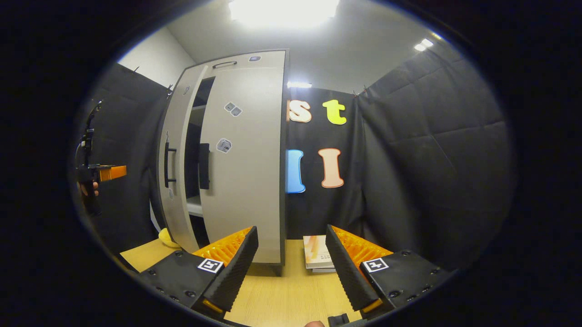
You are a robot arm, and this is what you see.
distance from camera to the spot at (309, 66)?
Around 109.0 cm

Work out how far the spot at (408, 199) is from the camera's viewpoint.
Around 54.6 cm

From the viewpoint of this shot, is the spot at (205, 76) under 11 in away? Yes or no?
No

